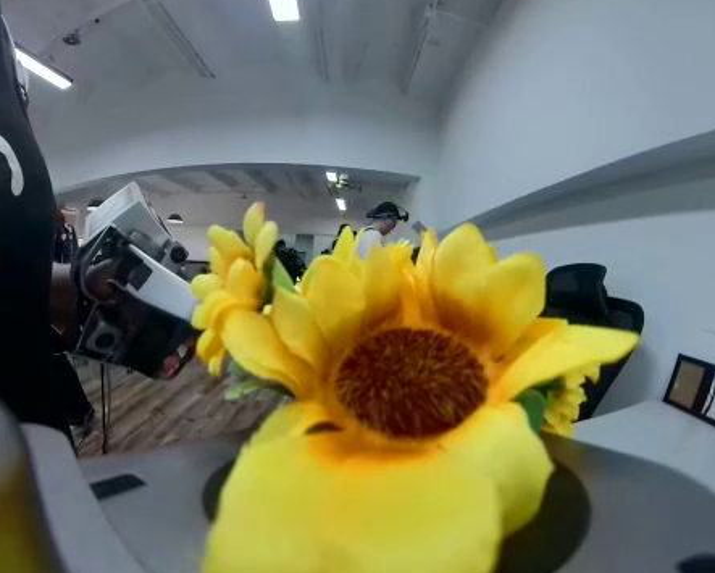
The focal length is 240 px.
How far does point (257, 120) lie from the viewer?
2.415m

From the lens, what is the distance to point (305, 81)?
92.41 inches

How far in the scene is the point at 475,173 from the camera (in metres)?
1.511

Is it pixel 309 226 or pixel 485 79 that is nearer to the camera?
pixel 485 79

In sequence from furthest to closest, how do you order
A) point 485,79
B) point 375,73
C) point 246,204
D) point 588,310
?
point 246,204
point 375,73
point 485,79
point 588,310

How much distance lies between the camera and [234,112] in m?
2.402

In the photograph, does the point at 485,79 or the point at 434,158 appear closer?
the point at 485,79

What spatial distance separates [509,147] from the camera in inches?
42.62

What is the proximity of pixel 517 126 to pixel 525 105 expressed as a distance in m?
0.121

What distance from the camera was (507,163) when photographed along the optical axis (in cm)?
110.9

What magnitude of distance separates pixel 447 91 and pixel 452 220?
1.535 metres

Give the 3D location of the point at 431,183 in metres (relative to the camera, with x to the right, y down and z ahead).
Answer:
(0.782, -1.144, 2.471)

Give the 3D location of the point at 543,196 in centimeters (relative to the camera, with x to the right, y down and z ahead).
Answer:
(84.8, -44.1, 90.1)

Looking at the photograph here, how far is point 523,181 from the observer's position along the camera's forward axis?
97.2 centimetres

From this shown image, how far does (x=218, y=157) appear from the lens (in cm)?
247.9

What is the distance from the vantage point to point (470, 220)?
1630mm

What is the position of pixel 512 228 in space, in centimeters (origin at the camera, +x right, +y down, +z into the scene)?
(93.7, -37.2, 128.6)

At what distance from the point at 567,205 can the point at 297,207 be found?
427.5 centimetres

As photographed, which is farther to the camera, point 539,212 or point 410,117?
point 410,117

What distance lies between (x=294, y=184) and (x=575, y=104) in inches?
173.20

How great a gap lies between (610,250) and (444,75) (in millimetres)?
2380

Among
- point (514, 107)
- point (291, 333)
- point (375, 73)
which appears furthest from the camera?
point (375, 73)

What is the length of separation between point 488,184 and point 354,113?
1855 millimetres
